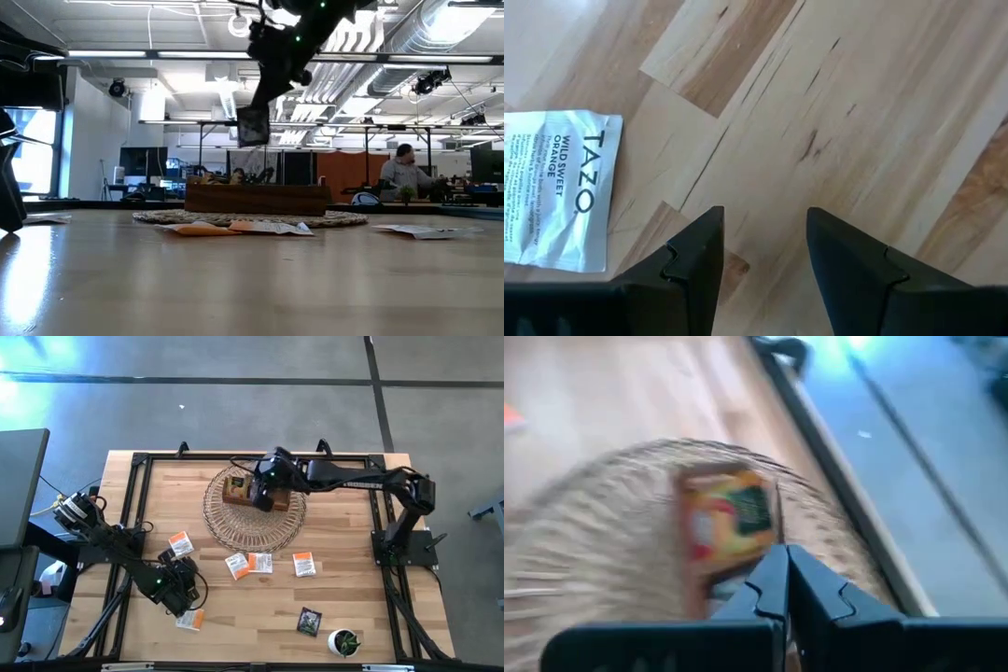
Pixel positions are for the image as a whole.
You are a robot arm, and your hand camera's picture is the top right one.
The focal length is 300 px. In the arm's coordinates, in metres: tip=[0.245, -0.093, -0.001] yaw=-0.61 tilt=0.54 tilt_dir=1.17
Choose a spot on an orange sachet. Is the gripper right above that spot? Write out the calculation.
Orange sachet: at (531, 190)
Where the gripper would land: (771, 223)
Gap right in the image: about -0.101 m
Gap up in the image: about 0.014 m
Image right, in the arm's axes = (cos(yaw), sin(yaw)) = (cos(-0.61), sin(-0.61)) = (0.820, -0.573)
Image up, in the arm's axes = (-sin(yaw), cos(yaw)) = (0.573, 0.820)
Move = gap right * image right + gap up * image up = -0.101 * (0.820, -0.573) + 0.014 * (0.573, 0.820) = (-0.075, 0.069) m
Goal = tip + move = (0.245, -0.093) + (-0.075, 0.069) = (0.170, -0.024) m
Length of the move = sqrt((-0.075)^2 + 0.069^2) = 0.102 m
Lined up (within 0.02 m)? 0.102 >= 0.02, so no
